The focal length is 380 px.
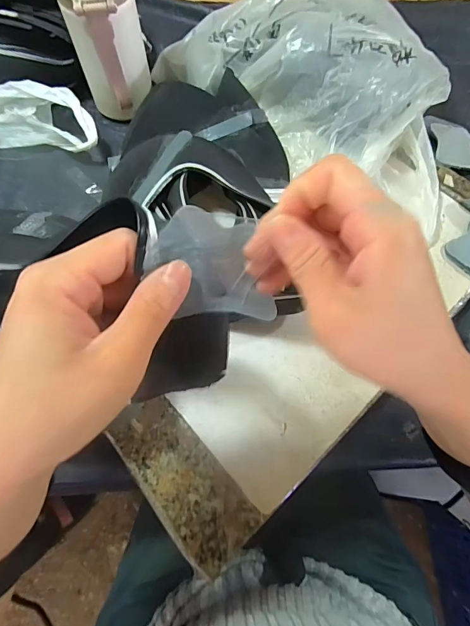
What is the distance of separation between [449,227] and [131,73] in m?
0.421

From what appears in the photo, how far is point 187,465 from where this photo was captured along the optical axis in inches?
13.13

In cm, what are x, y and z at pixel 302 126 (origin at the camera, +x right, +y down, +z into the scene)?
(8.0, -22.1, 42.7)

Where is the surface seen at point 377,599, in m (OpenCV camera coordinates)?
(0.136, 0.271, 0.380)

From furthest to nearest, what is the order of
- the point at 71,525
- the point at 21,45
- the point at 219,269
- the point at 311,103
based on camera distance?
the point at 71,525, the point at 21,45, the point at 311,103, the point at 219,269

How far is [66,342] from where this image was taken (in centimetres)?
15.6

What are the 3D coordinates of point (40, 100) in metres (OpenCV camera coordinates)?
(-0.249, -0.273, 0.470)

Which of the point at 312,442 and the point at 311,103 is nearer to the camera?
the point at 312,442

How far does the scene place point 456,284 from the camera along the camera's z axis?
0.394m

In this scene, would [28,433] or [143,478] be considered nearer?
[28,433]

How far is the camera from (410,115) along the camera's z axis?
415 mm

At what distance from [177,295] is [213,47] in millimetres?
401

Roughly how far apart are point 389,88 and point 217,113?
193 millimetres

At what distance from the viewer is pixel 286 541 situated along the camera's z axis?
0.437m

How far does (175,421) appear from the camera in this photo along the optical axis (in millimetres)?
346

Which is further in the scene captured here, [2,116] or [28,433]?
[2,116]

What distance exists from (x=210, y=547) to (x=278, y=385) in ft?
0.449

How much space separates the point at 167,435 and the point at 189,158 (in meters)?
0.276

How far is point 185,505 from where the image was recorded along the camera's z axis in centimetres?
32.2

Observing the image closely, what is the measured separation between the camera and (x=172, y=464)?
33.4 centimetres

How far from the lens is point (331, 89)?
0.399 meters

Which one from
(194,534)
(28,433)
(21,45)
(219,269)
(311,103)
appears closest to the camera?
(28,433)

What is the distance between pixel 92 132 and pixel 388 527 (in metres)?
0.593
